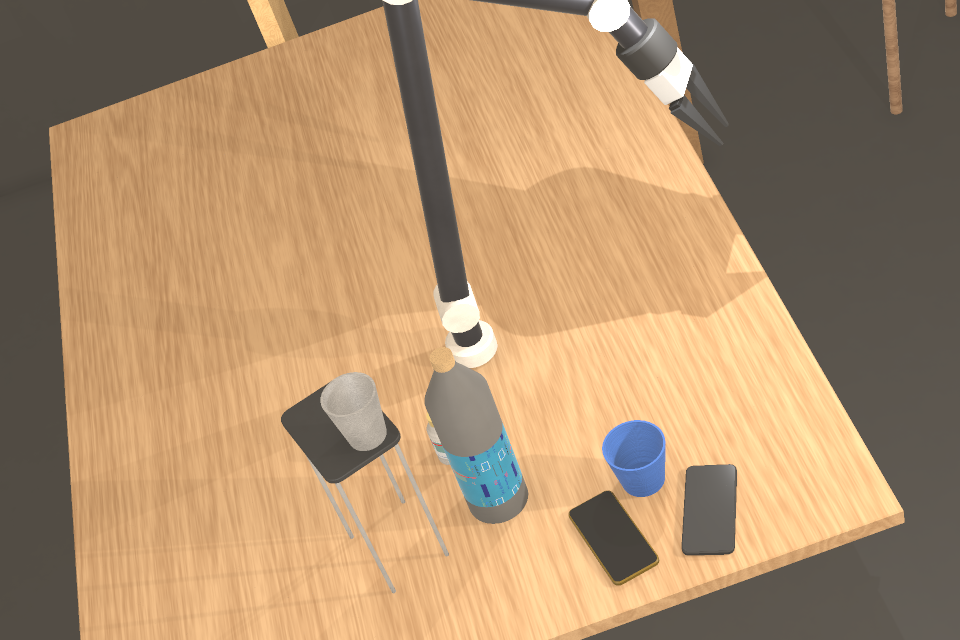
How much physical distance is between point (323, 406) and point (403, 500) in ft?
1.21

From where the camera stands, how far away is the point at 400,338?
245.4 centimetres

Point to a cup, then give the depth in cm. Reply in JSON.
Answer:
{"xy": [636, 456], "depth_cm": 215.4}

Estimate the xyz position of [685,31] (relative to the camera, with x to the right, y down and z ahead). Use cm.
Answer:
(54.3, -76.2, 404.8)

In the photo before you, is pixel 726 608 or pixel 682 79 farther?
pixel 726 608

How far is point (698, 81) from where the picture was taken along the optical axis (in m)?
2.19

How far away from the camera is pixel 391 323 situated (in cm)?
248.2

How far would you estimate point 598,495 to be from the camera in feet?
7.00

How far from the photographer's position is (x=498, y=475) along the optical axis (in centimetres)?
208.7

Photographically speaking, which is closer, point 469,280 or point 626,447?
point 626,447

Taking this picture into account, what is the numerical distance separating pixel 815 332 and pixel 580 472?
1.21 meters

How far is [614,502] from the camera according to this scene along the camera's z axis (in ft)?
6.95

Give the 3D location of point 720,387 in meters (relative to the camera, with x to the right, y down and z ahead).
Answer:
(0.349, 0.098, 2.222)

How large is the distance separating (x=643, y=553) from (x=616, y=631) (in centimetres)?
85.8

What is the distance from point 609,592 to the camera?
2.03 metres

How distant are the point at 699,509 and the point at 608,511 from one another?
0.412 ft

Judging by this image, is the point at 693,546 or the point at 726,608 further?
the point at 726,608

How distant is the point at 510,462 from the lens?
209.9cm

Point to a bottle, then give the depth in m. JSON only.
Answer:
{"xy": [474, 440], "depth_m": 2.025}
